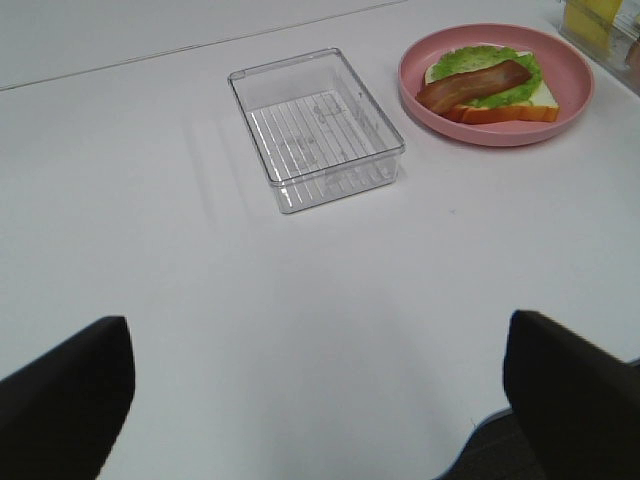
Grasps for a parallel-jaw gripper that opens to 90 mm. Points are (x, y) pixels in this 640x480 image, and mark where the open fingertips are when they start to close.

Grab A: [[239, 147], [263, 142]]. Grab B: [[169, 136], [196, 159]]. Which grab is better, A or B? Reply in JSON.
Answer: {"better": "A", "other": "misses"}

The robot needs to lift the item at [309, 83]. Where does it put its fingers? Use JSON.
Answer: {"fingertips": [[243, 154], [266, 148]]}

